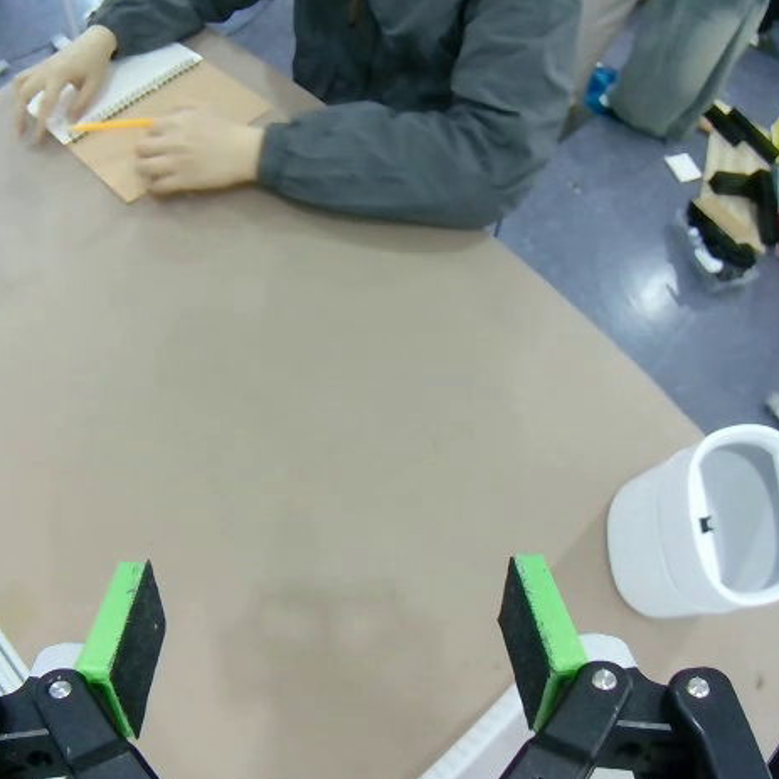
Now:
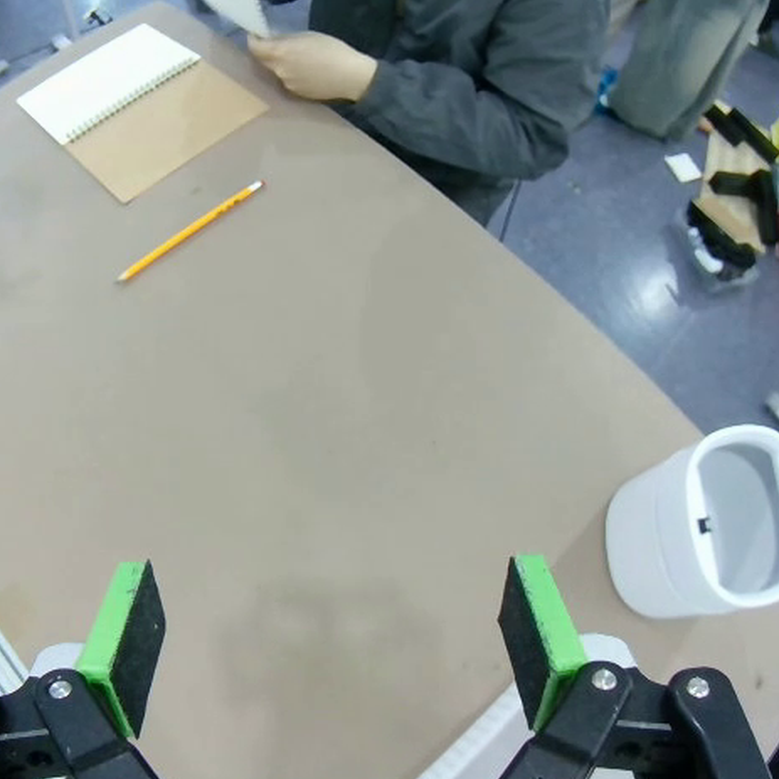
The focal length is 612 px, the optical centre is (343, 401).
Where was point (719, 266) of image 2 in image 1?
[719, 266]
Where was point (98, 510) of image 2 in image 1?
[99, 510]
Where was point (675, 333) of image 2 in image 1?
[675, 333]
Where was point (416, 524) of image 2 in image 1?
[417, 523]
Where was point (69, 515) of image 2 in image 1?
[70, 515]
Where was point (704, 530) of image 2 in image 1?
[705, 529]
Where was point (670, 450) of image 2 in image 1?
[671, 449]
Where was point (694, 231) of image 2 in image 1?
[694, 231]
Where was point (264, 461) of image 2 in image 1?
[266, 461]
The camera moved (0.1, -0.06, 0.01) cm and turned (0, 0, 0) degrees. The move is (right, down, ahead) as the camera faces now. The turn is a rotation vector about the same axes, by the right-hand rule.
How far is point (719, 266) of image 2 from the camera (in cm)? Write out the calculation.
In image 1: (719, 266)
Lens distortion: too large to triangulate
Depth ≈ 157.0 cm
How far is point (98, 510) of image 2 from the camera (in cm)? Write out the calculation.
In image 1: (99, 510)
Lens distortion: too large to triangulate
Depth ≈ 48.2 cm
